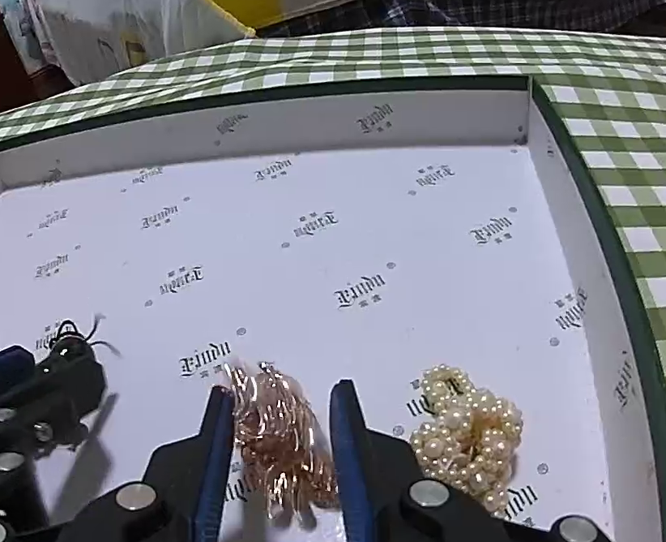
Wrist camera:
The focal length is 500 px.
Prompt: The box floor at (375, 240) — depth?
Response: 7.6 in.

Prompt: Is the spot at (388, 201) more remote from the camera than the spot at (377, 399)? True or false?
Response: True.

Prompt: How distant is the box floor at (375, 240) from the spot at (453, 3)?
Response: 20.0 in.

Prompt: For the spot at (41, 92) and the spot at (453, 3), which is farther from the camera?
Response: The spot at (41, 92).

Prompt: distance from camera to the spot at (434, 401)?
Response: 5.4 in.

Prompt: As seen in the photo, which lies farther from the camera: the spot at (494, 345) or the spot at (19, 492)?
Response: The spot at (494, 345).

